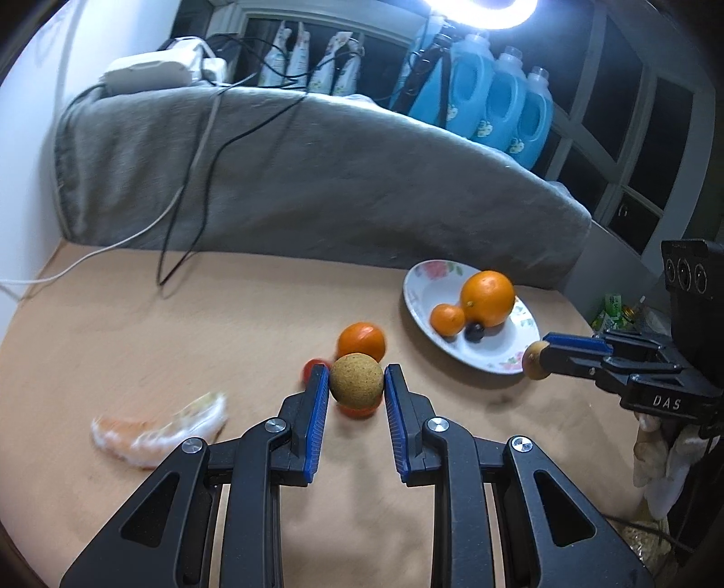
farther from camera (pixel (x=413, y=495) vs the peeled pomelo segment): pixel (x=413, y=495)
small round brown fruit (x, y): (x=355, y=379)
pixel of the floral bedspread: Not in frame
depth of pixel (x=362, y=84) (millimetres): 586
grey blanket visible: True
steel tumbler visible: False
